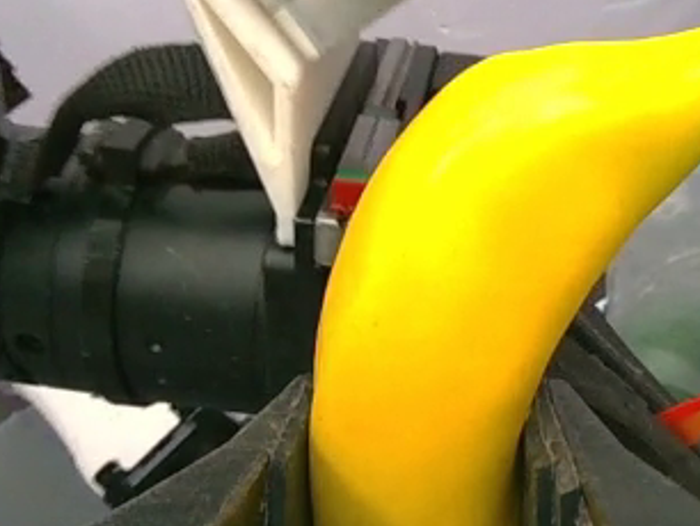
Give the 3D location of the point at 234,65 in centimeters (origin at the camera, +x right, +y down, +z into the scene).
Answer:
(-1.7, -2.9, 13.9)

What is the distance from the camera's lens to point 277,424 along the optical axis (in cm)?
11.7

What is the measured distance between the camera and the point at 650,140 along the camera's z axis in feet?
0.352

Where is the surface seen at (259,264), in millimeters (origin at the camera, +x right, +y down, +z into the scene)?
(-16, 0, 169)

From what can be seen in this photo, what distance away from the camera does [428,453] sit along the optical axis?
4.52 inches

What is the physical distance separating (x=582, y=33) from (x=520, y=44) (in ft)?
0.159

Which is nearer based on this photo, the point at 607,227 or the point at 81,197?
the point at 607,227

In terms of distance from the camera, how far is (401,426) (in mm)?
114

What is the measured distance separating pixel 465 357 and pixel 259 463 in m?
0.028

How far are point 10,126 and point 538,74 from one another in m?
0.102

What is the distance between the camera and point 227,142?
0.184 meters

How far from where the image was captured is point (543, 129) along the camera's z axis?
4.18 inches

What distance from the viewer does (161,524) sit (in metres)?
0.085

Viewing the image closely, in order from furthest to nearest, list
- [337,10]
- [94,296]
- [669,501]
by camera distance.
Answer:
[94,296]
[337,10]
[669,501]

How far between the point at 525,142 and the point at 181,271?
86 mm

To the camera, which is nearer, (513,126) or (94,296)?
(513,126)

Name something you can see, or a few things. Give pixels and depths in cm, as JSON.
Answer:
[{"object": "yellow banana", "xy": [502, 330], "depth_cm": 11.1}]

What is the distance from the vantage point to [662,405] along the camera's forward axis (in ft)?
0.681
